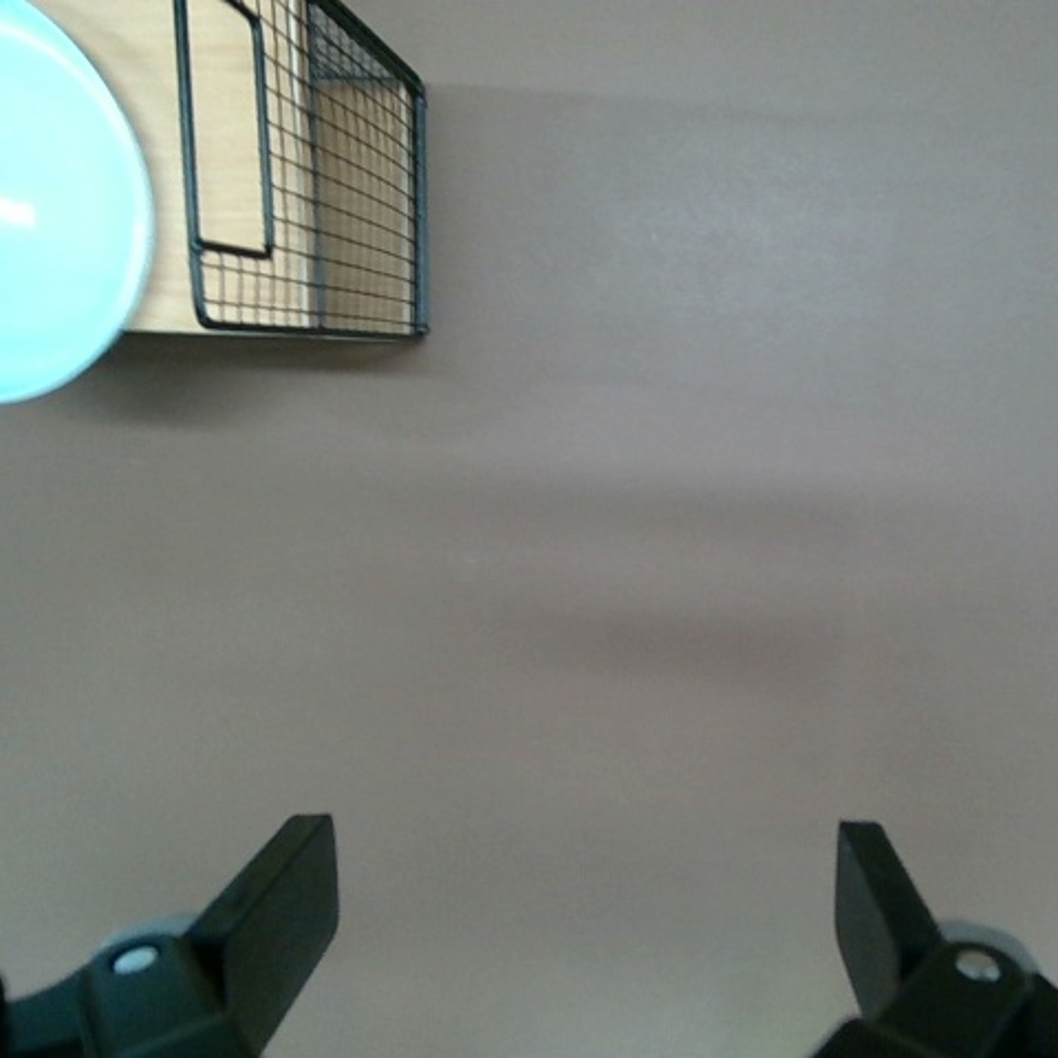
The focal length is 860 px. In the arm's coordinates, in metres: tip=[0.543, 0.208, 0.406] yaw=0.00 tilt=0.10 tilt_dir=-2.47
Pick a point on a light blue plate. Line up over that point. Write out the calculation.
Light blue plate: pixel (45, 186)
Going straight down, the gripper lands at: (679, 510)
Offset right in the image ≈ -0.287 m
Offset up in the image ≈ 0.179 m
Image right, in the arm's axes = (cos(yaw), sin(yaw)) = (cos(0.00), sin(0.00)) = (1.000, 0.000)
Image up, in the arm's axes = (-sin(yaw), cos(yaw)) = (0.000, 1.000)
Move = offset right * image right + offset up * image up = -0.287 * (1.000, 0.000) + 0.179 * (0.000, 1.000) = (-0.287, 0.179) m
Target = tip + move = (0.543, 0.208) + (-0.287, 0.179) = (0.256, 0.387) m
Distance to move = sqrt((-0.287)^2 + 0.179^2) = 0.338 m
Already lined up (within 0.02 m)? 0.338 >= 0.02, so no
